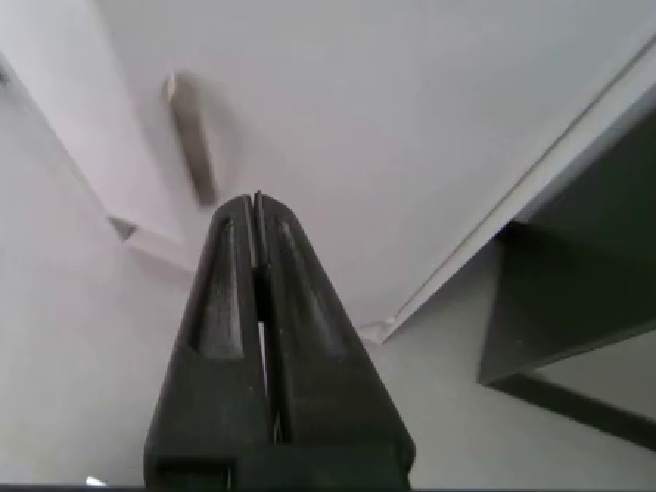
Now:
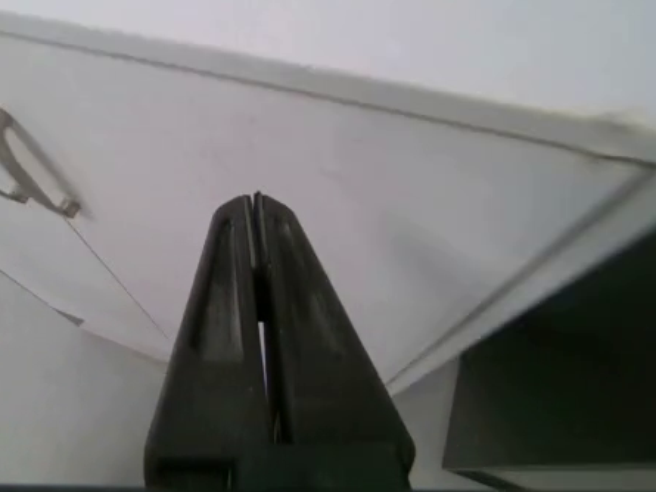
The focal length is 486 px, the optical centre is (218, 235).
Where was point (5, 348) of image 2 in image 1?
[51, 260]
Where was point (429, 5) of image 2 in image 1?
out of view
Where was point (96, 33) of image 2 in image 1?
out of view
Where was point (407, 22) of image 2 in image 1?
out of view
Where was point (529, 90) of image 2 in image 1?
out of view
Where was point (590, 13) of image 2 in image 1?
out of view
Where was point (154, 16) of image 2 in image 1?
out of view
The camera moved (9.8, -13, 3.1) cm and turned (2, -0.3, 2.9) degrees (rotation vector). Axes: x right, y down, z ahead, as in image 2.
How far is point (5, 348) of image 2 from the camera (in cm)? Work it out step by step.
Match in image 1: (51, 260)
Lens distortion: small
Corrected for the turn = (51, 260) rotated by (-2, 0.3, -2.9) degrees = (55, 285)
Shift in y = 285 - 348 = -63 px
Pixels from centre = 285 - 235 = 50 px
Depth = (focal length * move down - pixels from centre * move ahead) / shift = (486 * (-13) - 50 * 3.1) / (-63) = (-6318 - 155) / (-63) = -6473 / (-63) = 102.7 cm
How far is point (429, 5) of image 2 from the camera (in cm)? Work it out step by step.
Match in image 1: out of view, so can't triangulate
Depth ≈ 13.9 cm
